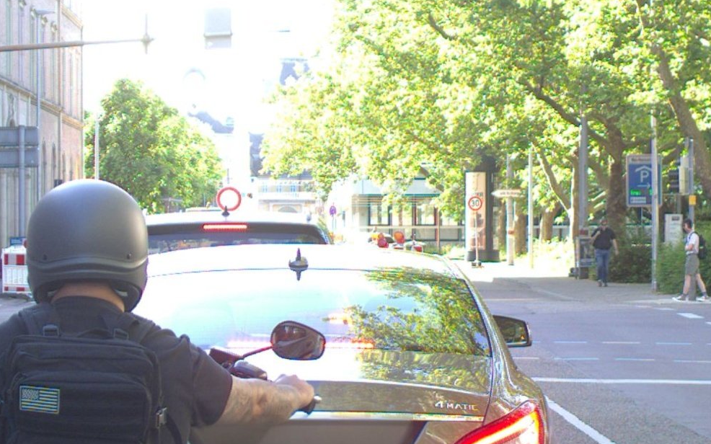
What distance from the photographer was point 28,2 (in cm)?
7485

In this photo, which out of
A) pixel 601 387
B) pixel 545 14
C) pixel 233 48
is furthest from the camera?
pixel 545 14

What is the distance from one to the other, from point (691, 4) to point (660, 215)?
10216mm

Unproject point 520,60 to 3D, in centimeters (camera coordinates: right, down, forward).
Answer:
(487, -471, 7285)

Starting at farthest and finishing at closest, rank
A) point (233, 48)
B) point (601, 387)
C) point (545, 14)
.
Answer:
point (545, 14) > point (233, 48) > point (601, 387)

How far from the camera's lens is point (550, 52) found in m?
72.0

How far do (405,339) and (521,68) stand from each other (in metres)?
63.4

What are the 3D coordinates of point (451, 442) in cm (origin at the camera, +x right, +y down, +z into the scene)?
(31, 71, 795)

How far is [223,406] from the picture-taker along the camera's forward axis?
5.10 m

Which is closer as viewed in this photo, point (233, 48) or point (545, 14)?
point (233, 48)

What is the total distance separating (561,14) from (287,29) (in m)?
19.1

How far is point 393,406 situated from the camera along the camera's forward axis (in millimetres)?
8013

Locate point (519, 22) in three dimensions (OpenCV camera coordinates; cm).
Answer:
(470, -569, 7111)

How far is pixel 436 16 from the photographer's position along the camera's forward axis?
76511 mm

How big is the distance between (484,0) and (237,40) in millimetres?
20107

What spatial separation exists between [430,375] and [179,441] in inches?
134

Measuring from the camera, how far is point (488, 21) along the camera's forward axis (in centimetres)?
7059

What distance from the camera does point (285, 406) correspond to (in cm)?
555

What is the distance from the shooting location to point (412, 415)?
805 centimetres

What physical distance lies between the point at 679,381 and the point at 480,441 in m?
17.1

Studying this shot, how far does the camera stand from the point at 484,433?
8.02 m

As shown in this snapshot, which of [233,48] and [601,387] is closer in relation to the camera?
[601,387]
